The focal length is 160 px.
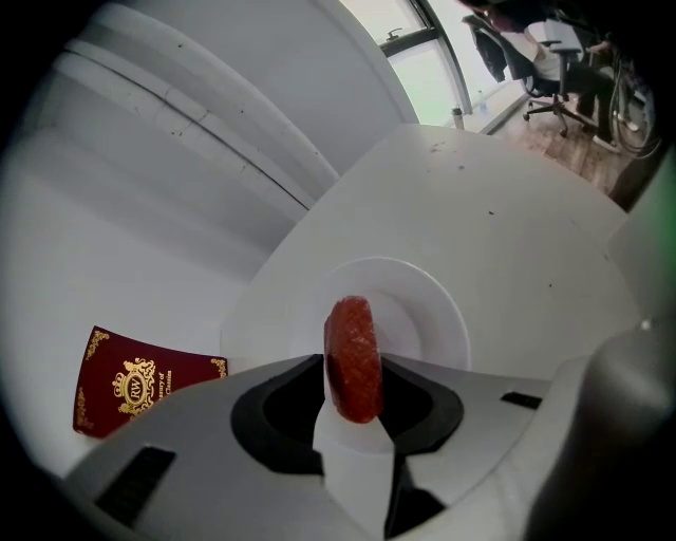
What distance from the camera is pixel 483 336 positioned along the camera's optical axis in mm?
75

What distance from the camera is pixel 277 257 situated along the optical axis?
273mm

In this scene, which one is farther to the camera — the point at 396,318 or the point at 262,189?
the point at 262,189

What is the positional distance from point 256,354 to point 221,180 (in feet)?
2.158

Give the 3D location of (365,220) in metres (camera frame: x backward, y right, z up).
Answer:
(-0.173, 0.029, 0.058)

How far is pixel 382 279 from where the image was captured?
125 mm

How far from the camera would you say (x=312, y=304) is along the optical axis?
16.1 cm

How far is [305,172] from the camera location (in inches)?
19.76

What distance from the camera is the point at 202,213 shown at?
54.9 cm

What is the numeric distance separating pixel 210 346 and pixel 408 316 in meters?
0.419

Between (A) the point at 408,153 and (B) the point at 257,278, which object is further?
(B) the point at 257,278

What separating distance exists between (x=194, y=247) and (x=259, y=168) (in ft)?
1.138

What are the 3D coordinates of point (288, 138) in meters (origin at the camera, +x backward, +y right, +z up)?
(-0.402, -0.161, 0.417)

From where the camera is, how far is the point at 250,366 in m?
0.208

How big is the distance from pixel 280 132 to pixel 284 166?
110 millimetres

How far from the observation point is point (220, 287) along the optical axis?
0.425 meters

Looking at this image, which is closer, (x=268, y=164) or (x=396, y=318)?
(x=396, y=318)

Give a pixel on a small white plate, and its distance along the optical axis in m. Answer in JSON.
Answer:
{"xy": [438, 317], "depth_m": 0.089}
